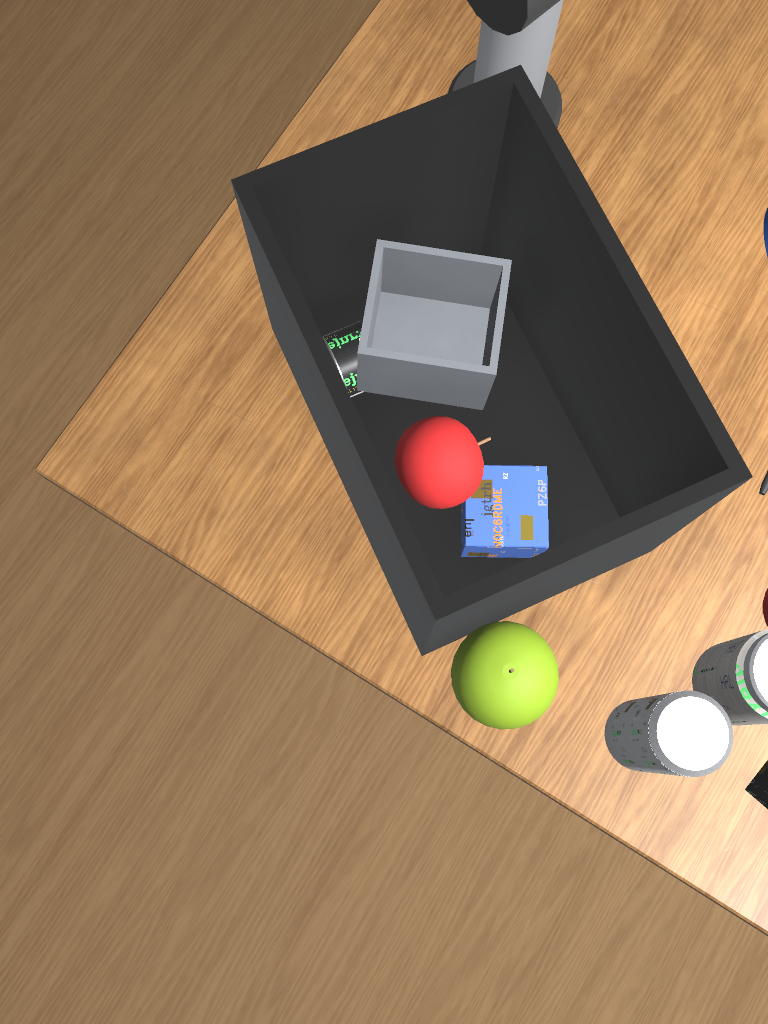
1. The box at pixel (507, 513): how wide?
[a] 6 cm
[b] 3 cm
a
2. Work out whether the box at pixel (507, 513) or the can at pixel (670, 734) is the more distant one.
[a] the box
[b] the can
a
3. Can the hand, opened 20 cm, get around the bin at pixel (432, 323)?
[a] No
[b] Yes
b
